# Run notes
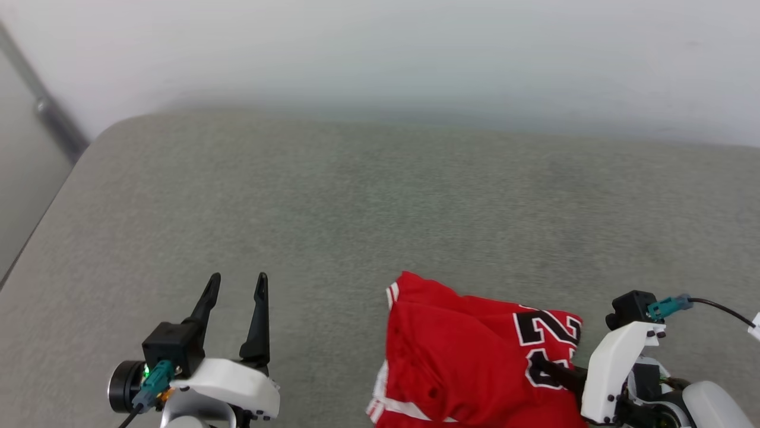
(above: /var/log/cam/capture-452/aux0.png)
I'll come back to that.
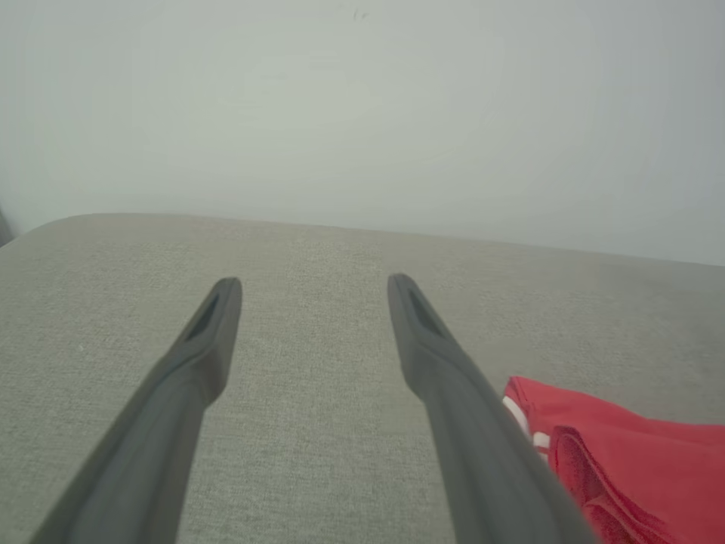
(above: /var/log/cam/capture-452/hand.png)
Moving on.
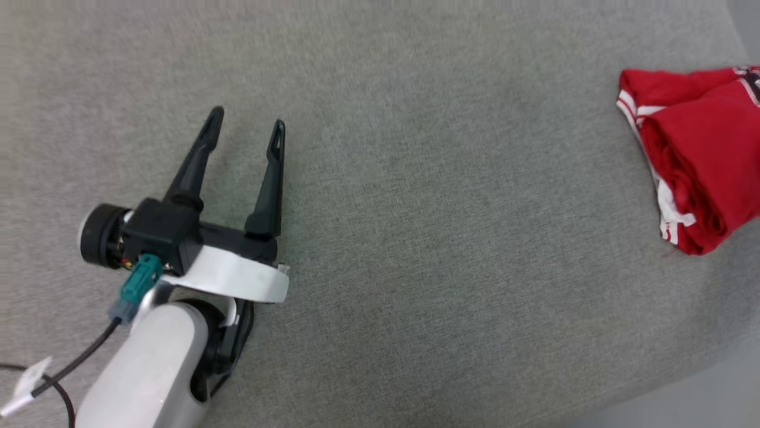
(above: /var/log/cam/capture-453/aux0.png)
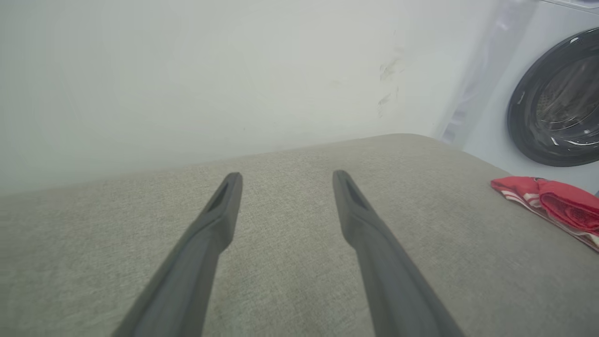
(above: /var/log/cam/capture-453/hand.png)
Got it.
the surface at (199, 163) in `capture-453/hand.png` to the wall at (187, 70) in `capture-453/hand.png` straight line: 18.7 cm.
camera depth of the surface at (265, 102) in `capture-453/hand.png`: 50.4 cm.
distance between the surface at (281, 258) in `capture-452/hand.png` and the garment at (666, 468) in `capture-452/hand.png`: 34.1 cm.
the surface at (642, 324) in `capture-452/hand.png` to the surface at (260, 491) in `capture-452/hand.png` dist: 37.1 cm.
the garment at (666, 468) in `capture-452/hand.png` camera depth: 21.7 cm.
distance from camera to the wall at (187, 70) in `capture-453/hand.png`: 39.8 cm.
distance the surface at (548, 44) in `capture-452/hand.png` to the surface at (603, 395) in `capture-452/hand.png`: 51.3 cm.
